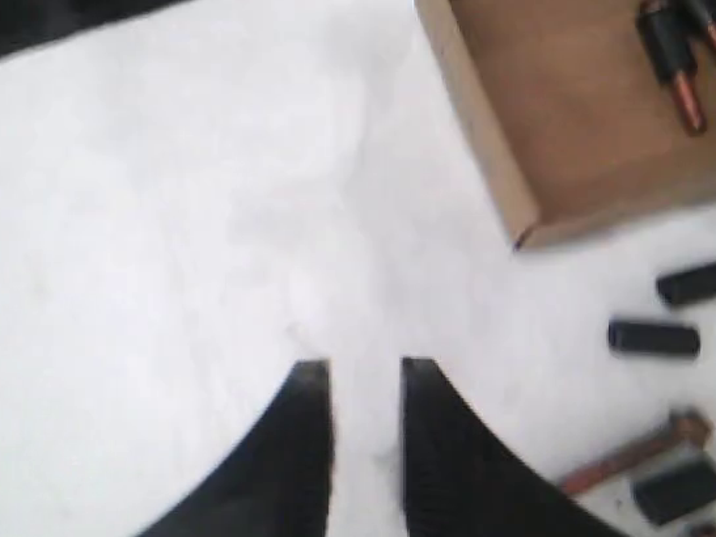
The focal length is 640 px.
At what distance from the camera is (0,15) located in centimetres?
38.4

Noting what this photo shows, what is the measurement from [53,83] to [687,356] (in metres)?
0.36

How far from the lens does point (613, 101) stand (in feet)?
1.12

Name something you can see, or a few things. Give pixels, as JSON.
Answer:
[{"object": "cardboard box", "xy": [475, 83]}]

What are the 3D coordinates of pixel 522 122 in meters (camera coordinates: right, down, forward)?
(0.088, -0.078, 0.342)

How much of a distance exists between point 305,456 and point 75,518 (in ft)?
0.89

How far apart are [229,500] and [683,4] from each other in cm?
37.3

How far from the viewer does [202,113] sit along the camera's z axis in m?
0.36

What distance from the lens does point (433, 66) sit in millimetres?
356

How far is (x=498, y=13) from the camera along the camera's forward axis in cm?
35.6

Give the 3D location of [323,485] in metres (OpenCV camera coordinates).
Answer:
(-0.005, 0.033, 0.102)

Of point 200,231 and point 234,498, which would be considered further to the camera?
point 200,231

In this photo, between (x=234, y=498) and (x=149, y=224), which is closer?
(x=234, y=498)

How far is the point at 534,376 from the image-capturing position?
31.1 cm

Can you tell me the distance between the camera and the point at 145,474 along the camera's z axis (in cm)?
31.1

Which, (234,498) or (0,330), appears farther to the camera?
(0,330)

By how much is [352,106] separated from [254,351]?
14.2cm

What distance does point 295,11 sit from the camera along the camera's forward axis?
37.1cm
